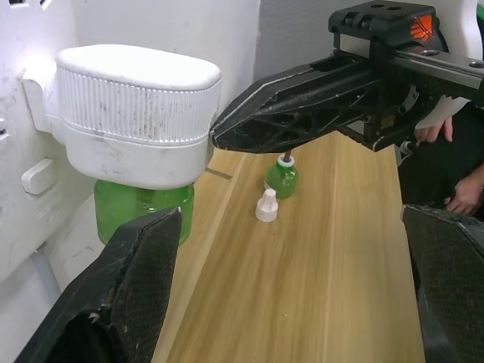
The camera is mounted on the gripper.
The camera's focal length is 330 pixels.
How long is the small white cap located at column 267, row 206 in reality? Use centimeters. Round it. 4 centimetres
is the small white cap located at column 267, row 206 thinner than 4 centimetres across Yes
